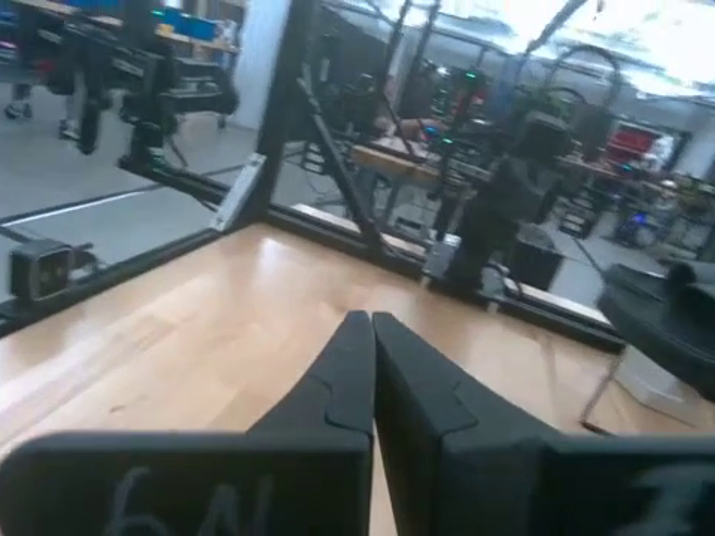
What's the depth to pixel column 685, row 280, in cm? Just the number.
39.6
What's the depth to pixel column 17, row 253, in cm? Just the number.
38.6
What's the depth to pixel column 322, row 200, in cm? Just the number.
86.9
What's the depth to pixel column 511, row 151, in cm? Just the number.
56.8
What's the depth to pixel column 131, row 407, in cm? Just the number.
35.2
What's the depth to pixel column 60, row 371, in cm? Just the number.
36.2
